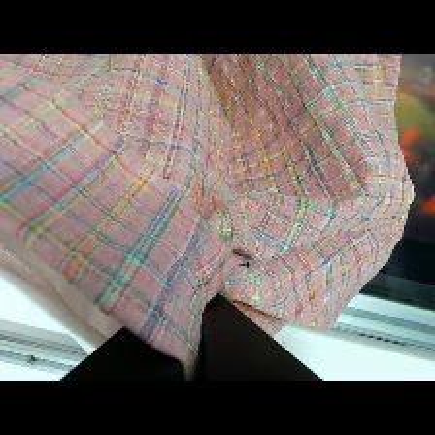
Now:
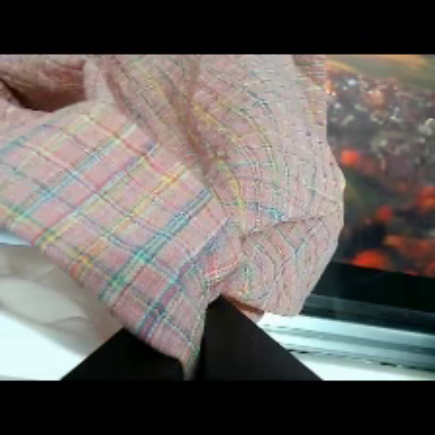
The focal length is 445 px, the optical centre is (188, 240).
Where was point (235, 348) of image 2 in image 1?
on the gripper
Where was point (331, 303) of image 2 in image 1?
[404, 285]
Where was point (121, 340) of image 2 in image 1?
on the gripper
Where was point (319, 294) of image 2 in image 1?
[392, 273]
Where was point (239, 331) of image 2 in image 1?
on the gripper
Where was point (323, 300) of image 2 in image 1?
[395, 280]
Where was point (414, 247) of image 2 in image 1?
out of view
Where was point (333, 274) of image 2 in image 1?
[411, 252]
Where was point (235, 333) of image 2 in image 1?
on the gripper
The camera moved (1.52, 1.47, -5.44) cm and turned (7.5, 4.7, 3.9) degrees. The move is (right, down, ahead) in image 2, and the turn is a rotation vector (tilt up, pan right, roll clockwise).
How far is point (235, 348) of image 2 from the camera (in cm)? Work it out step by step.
Match in image 1: it moves with the camera, so can't triangulate
Estimated depth ≈ 10.6 cm
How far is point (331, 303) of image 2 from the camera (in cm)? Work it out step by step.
Match in image 1: (404, 285)
Lens distortion: small
Corrected for the turn = (404, 285) rotated by (-7.5, -4.7, -3.9) degrees = (369, 329)
Shift in x = 369 − 331 = 38 px
Pixels from centre = 369 − 188 = 181 px
Depth = (focal length × move right − pixels from centre × move ahead) ÷ shift = (445 × 1.52 − 181 × (-5.44)) ÷ 38 = (676.4 − (-984.64)) ÷ 38 = 1661.04 ÷ 38 = 43.7 cm
